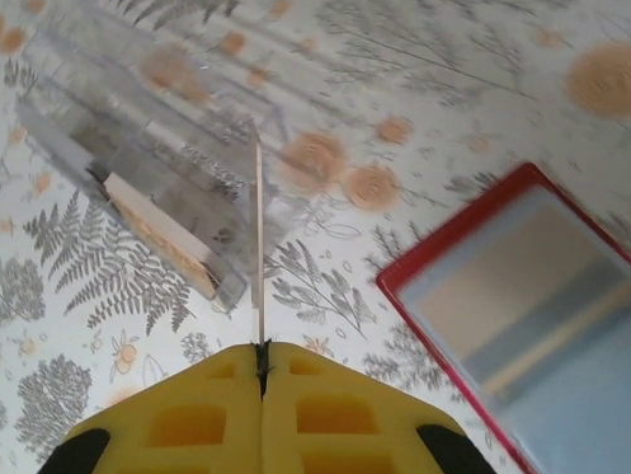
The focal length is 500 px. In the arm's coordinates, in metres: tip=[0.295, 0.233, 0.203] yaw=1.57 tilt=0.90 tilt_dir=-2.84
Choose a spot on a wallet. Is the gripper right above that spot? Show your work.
Wallet: pixel (530, 296)
Where the gripper would land: (389, 383)
Offset right in the picture ≈ 0.073 m
Offset up in the picture ≈ 0.037 m
Picture right, in the arm's axes = (cos(yaw), sin(yaw)) = (cos(1.57), sin(1.57)) = (0.001, 1.000)
Picture up, in the arm's axes = (-sin(yaw), cos(yaw)) = (-1.000, 0.001)
Move = offset right * picture right + offset up * picture up = 0.073 * (0.001, 1.000) + 0.037 * (-1.000, 0.001) = (-0.037, 0.073) m
Target = tip + move = (0.295, 0.233) + (-0.037, 0.073) = (0.258, 0.306) m
Distance to move = sqrt((-0.037)^2 + 0.073^2) = 0.082 m
Lined up (within 0.02 m)? 0.082 >= 0.02, so no
